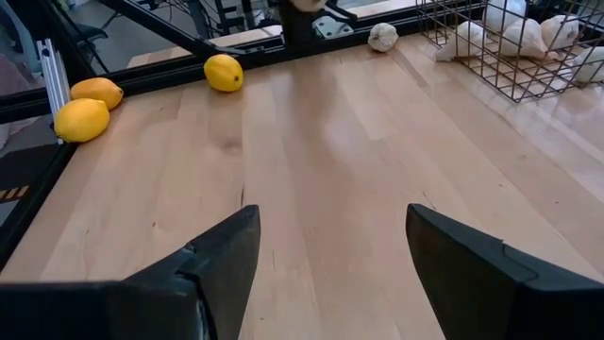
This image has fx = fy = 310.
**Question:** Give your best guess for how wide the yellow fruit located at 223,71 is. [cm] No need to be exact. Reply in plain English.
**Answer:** I'd say 5 centimeters.

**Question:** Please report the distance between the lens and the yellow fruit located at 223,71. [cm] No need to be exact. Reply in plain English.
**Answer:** Maybe 44 centimeters.

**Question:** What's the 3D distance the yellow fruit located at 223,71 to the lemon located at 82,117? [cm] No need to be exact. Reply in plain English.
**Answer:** My estimate is 19 centimeters.

